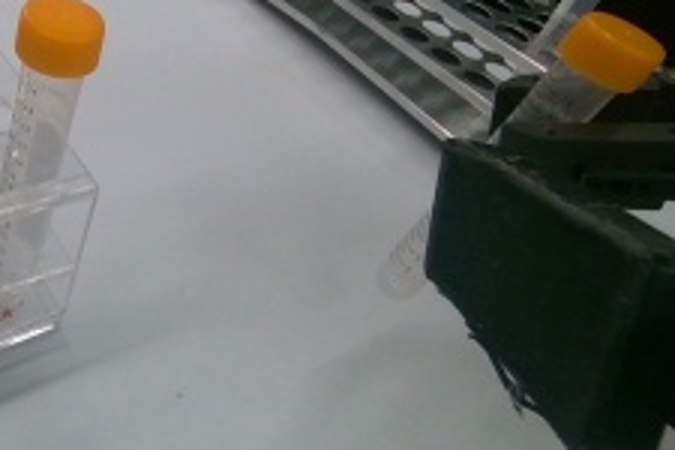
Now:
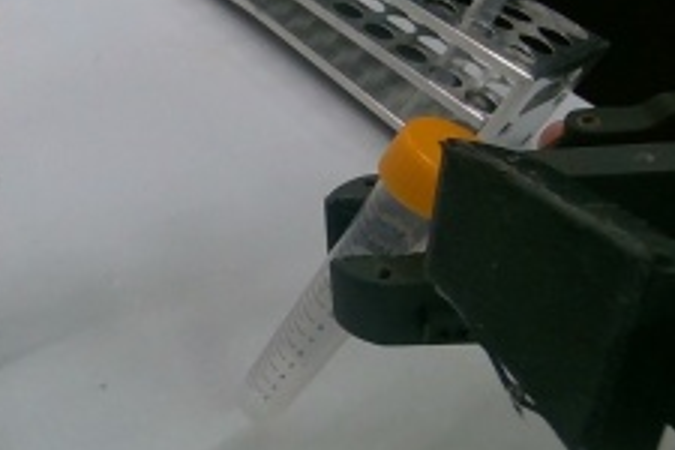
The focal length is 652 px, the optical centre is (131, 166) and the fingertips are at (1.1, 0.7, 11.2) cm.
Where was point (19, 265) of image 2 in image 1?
[103, 271]
